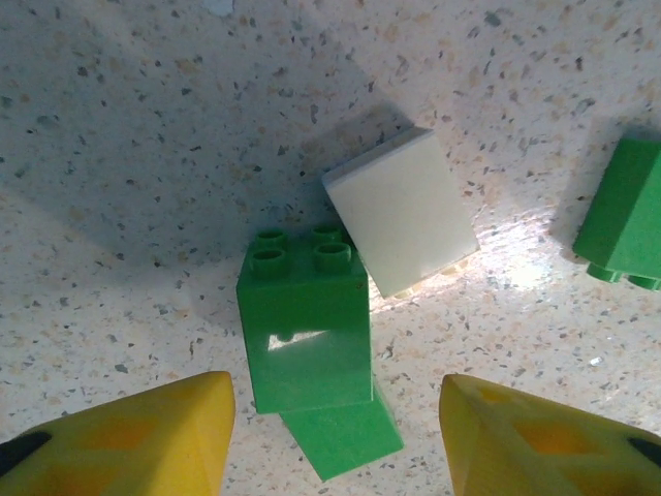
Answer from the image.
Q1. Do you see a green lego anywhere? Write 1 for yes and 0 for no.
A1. 1

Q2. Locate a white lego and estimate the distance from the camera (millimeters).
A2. (401, 212), 108 millimetres

